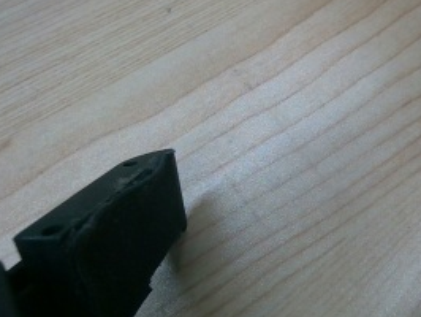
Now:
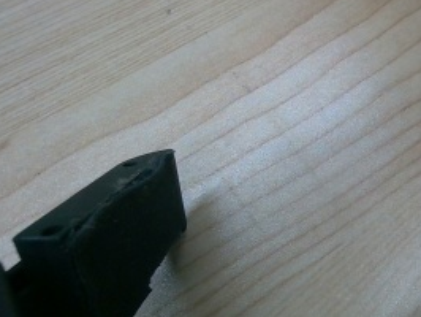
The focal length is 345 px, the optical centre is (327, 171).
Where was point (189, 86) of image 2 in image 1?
[190, 84]
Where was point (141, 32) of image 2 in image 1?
[142, 31]
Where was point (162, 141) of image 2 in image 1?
[164, 139]
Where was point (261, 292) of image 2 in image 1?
[266, 287]
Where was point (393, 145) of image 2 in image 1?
[394, 140]
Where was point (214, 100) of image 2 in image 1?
[216, 98]
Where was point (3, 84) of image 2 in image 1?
[5, 84]
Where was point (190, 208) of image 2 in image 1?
[193, 205]
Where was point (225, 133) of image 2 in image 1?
[227, 131]
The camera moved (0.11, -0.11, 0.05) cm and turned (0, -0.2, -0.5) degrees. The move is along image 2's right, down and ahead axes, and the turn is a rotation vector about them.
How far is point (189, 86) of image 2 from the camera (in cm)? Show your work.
In image 1: (190, 84)
Lens distortion: small
Without the rotation = (190, 84) rotated by (0, 0.2, 0.5) degrees = (192, 83)
Disparity in x = 192 − 189 = 3 px, too small to triangulate
Depth ≈ 11.1 cm
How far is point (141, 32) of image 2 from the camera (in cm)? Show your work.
In image 1: (142, 31)
Lens distortion: small
Without the rotation = (142, 31) rotated by (0, 0.2, 0.5) degrees = (145, 30)
Disparity in x = 145 − 141 = 4 px, too small to triangulate
Depth ≈ 12.0 cm
